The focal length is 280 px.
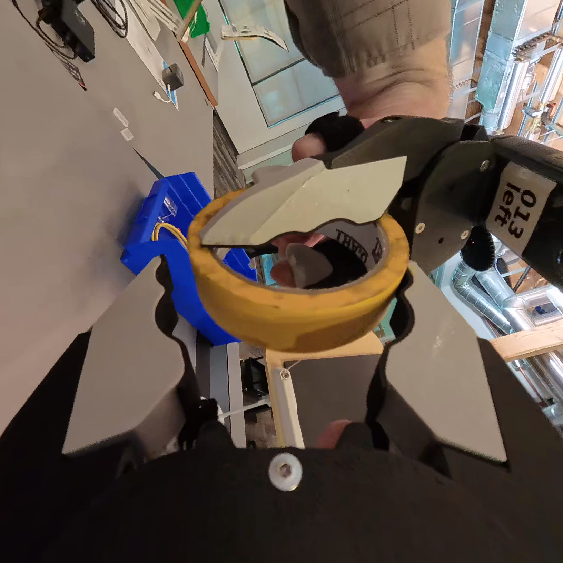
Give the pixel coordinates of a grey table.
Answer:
[42, 200]

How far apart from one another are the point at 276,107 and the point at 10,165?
17.485 feet

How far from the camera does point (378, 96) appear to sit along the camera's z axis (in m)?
0.180

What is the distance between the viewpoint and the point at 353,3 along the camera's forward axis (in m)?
0.155

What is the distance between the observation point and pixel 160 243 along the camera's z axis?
37.8cm

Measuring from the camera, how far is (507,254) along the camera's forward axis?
3.479 m

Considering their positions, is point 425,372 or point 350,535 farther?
point 425,372

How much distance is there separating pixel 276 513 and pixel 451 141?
0.152 meters

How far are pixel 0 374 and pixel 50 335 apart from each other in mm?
53

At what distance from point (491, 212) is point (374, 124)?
0.091 meters

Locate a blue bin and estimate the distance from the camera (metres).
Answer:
(169, 218), 0.551 metres

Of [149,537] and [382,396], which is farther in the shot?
[382,396]

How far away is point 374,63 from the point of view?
0.172m

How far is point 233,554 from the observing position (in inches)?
1.61

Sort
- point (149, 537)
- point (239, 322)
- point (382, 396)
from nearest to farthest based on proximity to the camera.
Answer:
point (149, 537), point (382, 396), point (239, 322)

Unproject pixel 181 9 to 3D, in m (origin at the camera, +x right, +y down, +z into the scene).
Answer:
(-0.506, -1.387, 1.414)

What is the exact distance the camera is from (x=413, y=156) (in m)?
0.121

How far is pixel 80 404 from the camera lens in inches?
2.55

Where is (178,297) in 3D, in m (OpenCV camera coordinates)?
(-0.172, 0.026, 0.467)
